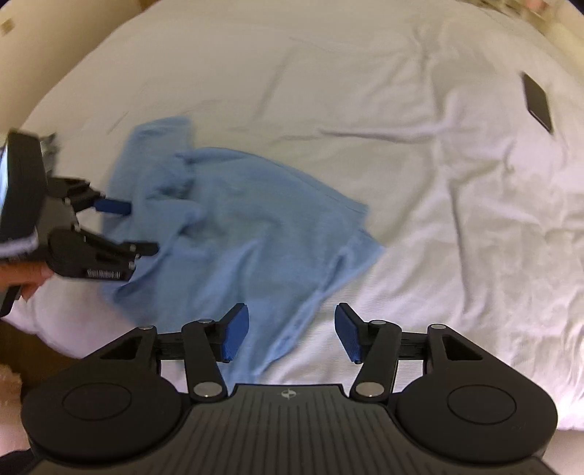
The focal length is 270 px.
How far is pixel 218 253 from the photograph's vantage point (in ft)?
0.909

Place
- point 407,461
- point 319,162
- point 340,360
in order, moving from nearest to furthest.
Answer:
point 407,461, point 340,360, point 319,162

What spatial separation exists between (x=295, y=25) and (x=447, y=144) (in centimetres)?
52.8

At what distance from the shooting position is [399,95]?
0.397 m

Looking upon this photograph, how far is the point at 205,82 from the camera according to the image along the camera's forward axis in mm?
451

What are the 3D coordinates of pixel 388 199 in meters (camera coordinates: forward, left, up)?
(0.313, -0.126, 0.057)

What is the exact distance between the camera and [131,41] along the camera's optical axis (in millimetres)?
599

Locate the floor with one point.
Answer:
(15, 340)

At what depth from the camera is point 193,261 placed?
10.82 inches

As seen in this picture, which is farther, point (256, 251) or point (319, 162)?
point (319, 162)

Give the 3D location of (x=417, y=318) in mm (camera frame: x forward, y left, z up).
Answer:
(251, -137, -76)

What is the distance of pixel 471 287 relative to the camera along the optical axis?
265 millimetres

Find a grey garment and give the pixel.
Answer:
(49, 144)

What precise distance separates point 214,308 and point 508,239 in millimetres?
394

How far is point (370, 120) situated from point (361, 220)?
0.197 metres

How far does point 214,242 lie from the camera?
284 mm

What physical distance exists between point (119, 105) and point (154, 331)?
0.598m

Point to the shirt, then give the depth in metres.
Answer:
(237, 227), 0.292 metres

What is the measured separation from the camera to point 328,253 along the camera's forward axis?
276 mm

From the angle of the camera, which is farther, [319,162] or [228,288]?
[319,162]
